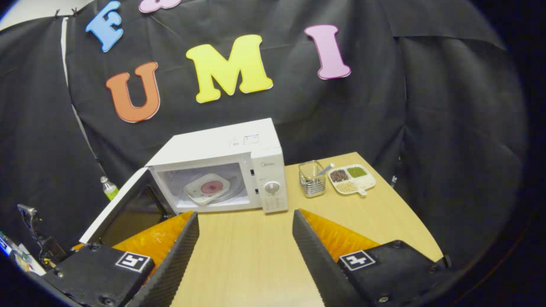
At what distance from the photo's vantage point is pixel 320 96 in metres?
0.82

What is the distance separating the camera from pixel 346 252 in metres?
0.09

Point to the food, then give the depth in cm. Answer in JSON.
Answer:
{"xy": [208, 188], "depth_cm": 65.7}

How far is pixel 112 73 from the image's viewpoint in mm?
596

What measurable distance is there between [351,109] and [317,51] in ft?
1.17

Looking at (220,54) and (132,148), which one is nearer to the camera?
(220,54)

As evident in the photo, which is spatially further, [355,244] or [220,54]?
[220,54]

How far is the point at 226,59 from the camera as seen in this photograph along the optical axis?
71.4 cm

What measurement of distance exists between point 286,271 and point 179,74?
912 mm

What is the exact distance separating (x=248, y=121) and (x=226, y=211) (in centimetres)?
47.4

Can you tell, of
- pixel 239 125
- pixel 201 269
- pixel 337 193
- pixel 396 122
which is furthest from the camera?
pixel 396 122

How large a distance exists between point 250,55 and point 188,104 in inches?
15.08

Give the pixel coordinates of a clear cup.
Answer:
(312, 179)

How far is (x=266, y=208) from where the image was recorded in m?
0.57

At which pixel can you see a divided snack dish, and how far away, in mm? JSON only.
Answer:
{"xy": [352, 178], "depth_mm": 670}

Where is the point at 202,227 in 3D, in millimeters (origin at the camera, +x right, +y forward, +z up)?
(-216, 535, -279)

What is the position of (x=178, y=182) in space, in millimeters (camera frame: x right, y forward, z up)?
(-337, 609, -127)

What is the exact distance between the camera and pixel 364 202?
0.56m

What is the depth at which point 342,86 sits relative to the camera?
801mm

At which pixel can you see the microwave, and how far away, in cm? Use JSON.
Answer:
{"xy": [224, 159], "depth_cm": 49.3}

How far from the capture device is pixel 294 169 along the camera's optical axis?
0.82 metres
